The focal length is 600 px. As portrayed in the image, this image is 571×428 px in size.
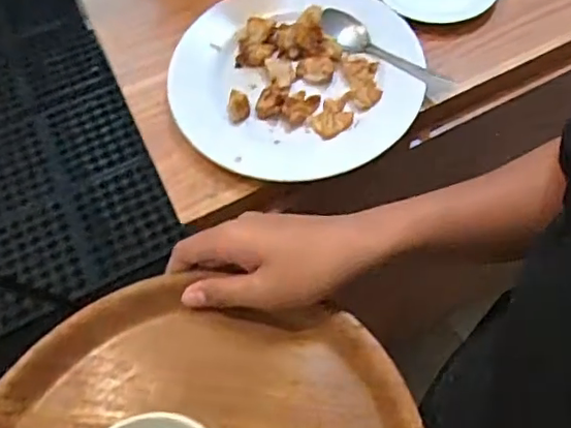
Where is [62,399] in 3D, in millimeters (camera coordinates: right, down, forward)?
(-146, 121, 450)

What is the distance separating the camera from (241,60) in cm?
61.9

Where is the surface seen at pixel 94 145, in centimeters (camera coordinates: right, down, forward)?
(-53.5, -20.4, 179.7)

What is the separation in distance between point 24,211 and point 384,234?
1.465 m

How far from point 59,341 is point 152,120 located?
0.239 m

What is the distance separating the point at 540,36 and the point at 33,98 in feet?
5.481

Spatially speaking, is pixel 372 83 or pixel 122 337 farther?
pixel 372 83

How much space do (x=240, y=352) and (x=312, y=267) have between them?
0.081m

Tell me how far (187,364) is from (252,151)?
0.206 meters

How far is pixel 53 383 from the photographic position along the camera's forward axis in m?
0.453

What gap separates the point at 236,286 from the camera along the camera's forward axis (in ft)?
1.432

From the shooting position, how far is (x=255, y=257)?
1.409 feet

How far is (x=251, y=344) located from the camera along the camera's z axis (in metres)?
0.455

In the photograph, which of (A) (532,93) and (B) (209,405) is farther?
(A) (532,93)

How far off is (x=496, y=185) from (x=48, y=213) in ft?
4.725

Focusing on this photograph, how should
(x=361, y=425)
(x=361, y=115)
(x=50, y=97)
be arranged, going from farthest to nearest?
(x=50, y=97) → (x=361, y=115) → (x=361, y=425)

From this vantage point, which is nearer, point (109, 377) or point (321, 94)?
point (109, 377)

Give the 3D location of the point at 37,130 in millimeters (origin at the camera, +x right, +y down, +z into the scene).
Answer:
(-713, -253, 1861)

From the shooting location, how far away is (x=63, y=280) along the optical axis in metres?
1.615

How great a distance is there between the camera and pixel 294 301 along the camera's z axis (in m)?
0.430

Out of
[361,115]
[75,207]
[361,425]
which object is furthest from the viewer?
[75,207]

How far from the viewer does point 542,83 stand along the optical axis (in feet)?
2.023

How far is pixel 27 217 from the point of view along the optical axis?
1.677m
